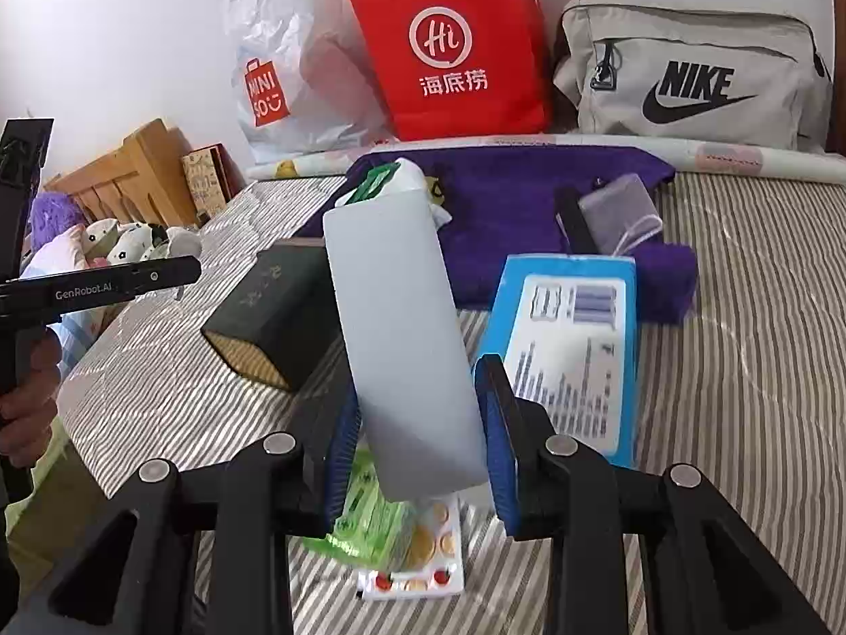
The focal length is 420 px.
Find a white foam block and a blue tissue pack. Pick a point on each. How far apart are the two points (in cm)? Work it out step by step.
White foam block: pixel (395, 300), depth ≈ 10.9 cm
Blue tissue pack: pixel (565, 322), depth ≈ 22.3 cm
Difference in the image plane ≈ 9.1 cm
Depth difference = 22.3 - 10.9 = 11.4 cm
Straight-line distance = √(difference in the image plane² + depth difference²) = √(9.1² + 11.4²) = 14.6 cm
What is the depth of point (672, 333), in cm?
26.0
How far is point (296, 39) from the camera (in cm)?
51.4
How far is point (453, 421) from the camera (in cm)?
10.1
